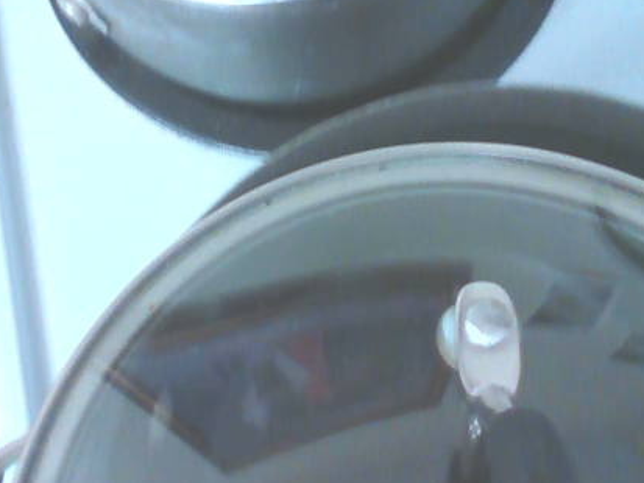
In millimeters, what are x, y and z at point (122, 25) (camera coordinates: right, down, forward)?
(-58, -63, 272)

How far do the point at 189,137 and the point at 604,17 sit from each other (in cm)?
15.2

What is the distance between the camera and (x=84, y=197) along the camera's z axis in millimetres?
330

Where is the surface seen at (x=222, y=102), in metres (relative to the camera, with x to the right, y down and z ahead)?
(-0.034, -0.048, 0.322)

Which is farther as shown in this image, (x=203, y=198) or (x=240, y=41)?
(x=203, y=198)

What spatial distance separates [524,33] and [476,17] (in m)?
0.03

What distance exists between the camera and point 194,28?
0.831 ft

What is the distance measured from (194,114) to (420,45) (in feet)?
0.27

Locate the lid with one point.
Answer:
(404,387)

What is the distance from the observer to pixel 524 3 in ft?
1.10

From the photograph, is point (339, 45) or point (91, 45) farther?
point (91, 45)

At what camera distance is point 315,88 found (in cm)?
29.9

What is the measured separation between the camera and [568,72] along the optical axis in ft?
1.10

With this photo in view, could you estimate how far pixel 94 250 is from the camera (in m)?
0.33

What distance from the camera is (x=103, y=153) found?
0.33 m

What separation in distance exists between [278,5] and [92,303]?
0.14m

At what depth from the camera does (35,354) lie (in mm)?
320
